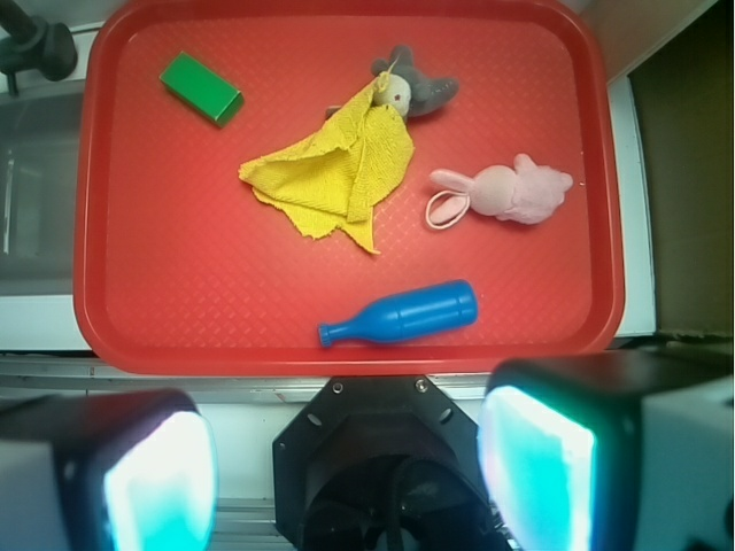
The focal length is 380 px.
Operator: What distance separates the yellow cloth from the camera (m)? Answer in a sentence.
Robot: I'd say 0.266 m.
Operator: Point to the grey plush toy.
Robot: <419, 83>
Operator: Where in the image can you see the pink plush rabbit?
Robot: <505, 191>
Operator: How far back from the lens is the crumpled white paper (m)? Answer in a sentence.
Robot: I don't see a crumpled white paper.
